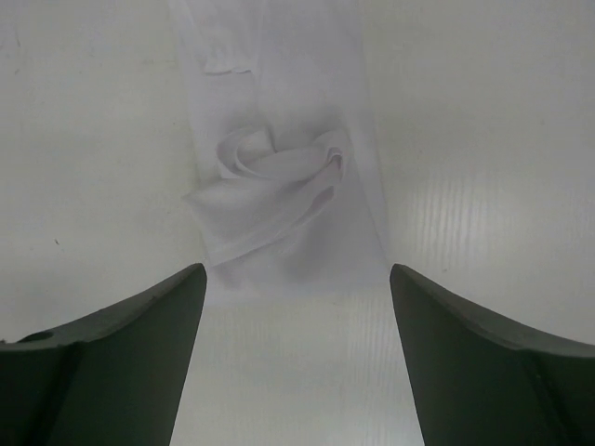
<question>In terms of depth, which comes first from the camera: point <521, 59> or point <41, 32>?</question>
<answer>Point <521, 59></answer>
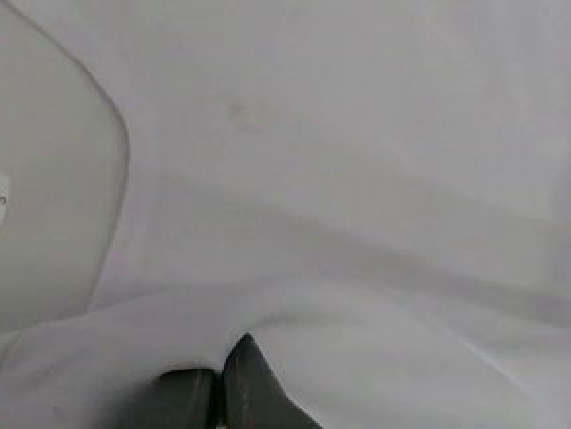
<question>In terms of depth, which comes first from the camera: point <511, 178> or point <264, 381>?</question>
<answer>Point <264, 381></answer>
